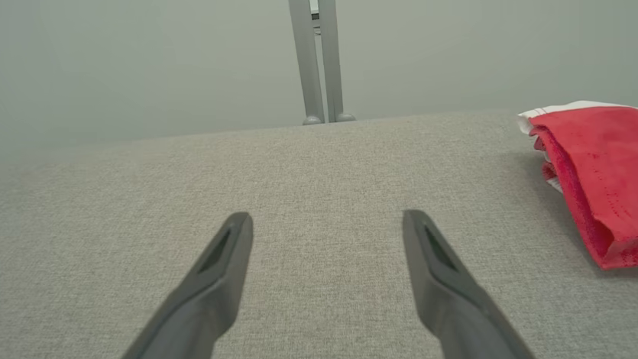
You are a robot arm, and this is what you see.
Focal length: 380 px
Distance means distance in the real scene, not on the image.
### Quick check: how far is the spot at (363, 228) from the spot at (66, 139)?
Straight line: 81.5 centimetres.

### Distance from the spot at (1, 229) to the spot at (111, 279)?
Roughly 15.6 centimetres.

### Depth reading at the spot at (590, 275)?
The spot at (590, 275) sits about 22.2 centimetres away.

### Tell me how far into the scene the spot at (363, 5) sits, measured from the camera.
It's roughly 66.2 centimetres from the lens.

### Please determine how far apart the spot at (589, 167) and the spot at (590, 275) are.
That's roughly 6.8 centimetres.

